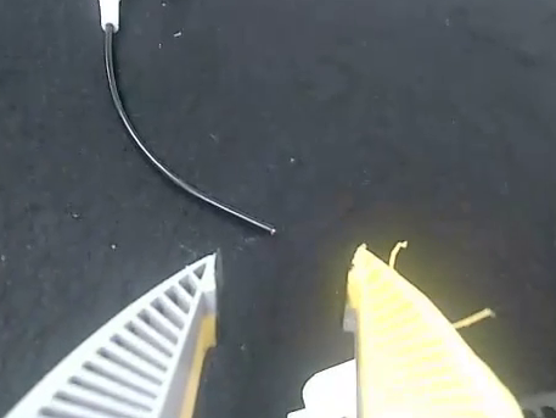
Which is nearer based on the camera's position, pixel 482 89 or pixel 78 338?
pixel 78 338

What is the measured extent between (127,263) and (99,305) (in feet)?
0.06

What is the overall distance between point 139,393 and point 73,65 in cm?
19.5

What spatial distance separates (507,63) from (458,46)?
28 millimetres

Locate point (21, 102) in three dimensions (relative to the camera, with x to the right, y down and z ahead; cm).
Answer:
(-10.7, -4.4, 23.1)

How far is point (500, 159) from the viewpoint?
25.6 cm

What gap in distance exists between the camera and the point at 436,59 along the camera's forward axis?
0.947ft

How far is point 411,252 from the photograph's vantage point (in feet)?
0.72

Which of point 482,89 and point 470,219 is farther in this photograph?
point 482,89

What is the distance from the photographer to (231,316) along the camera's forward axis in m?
0.20

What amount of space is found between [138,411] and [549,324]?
178 millimetres

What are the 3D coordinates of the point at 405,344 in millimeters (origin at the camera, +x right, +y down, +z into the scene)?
(23, 24, 101)

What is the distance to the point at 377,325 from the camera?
10.7 cm

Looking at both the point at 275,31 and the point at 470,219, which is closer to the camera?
the point at 470,219

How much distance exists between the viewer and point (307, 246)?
21.5 cm

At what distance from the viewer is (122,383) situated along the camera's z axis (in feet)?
0.30

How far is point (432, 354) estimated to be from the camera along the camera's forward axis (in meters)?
0.10

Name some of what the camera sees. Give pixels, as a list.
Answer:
- black cable (153, 160)
